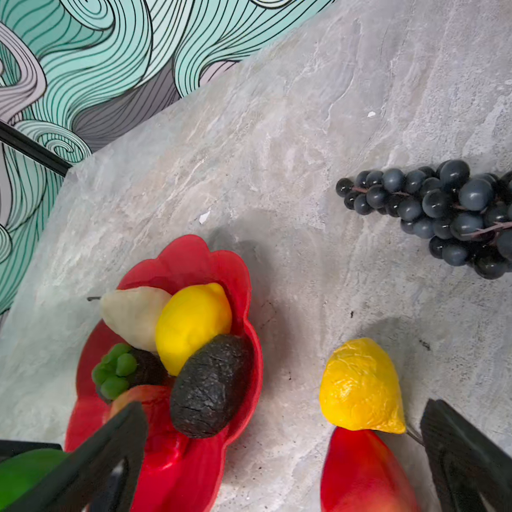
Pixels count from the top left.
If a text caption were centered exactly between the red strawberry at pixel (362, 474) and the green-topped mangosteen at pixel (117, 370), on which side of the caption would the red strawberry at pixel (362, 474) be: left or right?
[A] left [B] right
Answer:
B
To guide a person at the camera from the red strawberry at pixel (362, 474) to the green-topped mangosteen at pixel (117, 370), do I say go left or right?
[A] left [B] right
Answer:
A
